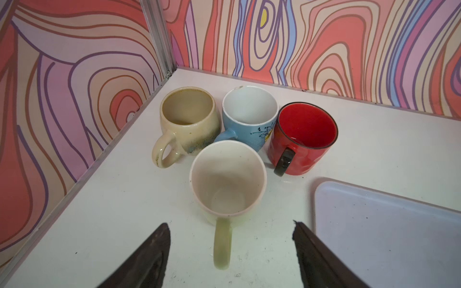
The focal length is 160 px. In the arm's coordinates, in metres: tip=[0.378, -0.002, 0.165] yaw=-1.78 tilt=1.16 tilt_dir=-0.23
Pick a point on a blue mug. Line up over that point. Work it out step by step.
Blue mug: at (249, 112)
Spot straight below the gripper: (227, 252)
Gap right in the image ≈ 0.037 m
Gap up in the image ≈ 0.188 m
Image right, in the arm's axes = (cos(yaw), sin(yaw)) = (cos(-1.78), sin(-1.78)) = (-0.208, -0.978)
Image up, in the arm's axes = (-sin(yaw), cos(yaw)) = (0.978, -0.208)
Move = gap right * image right + gap up * image up = 0.037 * (-0.208, -0.978) + 0.188 * (0.978, -0.208) = (0.176, -0.075) m
Target = tip + move = (0.378, -0.002) + (0.176, -0.075) = (0.554, -0.077) m
Length of the move = sqrt(0.176^2 + (-0.075)^2) = 0.191 m
Lined up before the move (within 0.02 m)? 0.191 >= 0.02, so no
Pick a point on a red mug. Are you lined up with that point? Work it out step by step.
Red mug: at (304, 134)
Spot straight below the gripper: (227, 252)
Gap right in the image ≈ 0.143 m
Gap up in the image ≈ 0.177 m
Image right, in the arm's axes = (cos(yaw), sin(yaw)) = (cos(-1.78), sin(-1.78)) = (-0.208, -0.978)
Image up, in the arm's axes = (-sin(yaw), cos(yaw)) = (0.978, -0.208)
Move = gap right * image right + gap up * image up = 0.143 * (-0.208, -0.978) + 0.177 * (0.978, -0.208) = (0.143, -0.177) m
Target = tip + move = (0.378, -0.002) + (0.143, -0.177) = (0.521, -0.179) m
Length of the move = sqrt(0.143^2 + (-0.177)^2) = 0.228 m
Lined up (within 0.02 m)? 0.228 >= 0.02, so no
